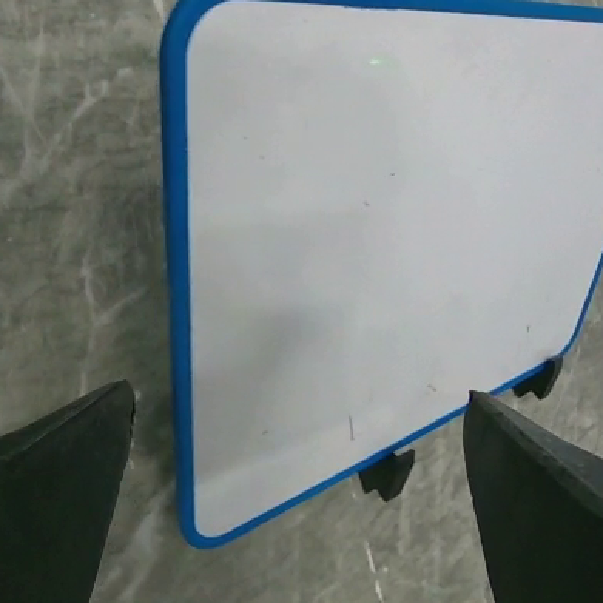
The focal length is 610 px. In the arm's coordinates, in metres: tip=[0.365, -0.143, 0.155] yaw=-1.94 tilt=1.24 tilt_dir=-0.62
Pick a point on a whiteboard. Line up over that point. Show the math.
Whiteboard: pixel (401, 165)
Where the gripper would land: (178, 429)
Offset right in the image ≈ 0.055 m
Offset up in the image ≈ 0.095 m
Image right, in the arm's axes = (cos(yaw), sin(yaw)) = (cos(-1.94), sin(-1.94)) = (-0.361, -0.933)
Image up, in the arm's axes = (-sin(yaw), cos(yaw)) = (0.933, -0.361)
Move = offset right · image right + offset up · image up = 0.055 · (-0.361, -0.933) + 0.095 · (0.933, -0.361) = (0.069, -0.086) m
Goal = tip + move = (0.365, -0.143) + (0.069, -0.086) = (0.434, -0.229) m
Distance to move = √(0.069² + (-0.086)²) = 0.110 m
Lined up before moving (within 0.02 m)? 0.110 ≥ 0.02, so no
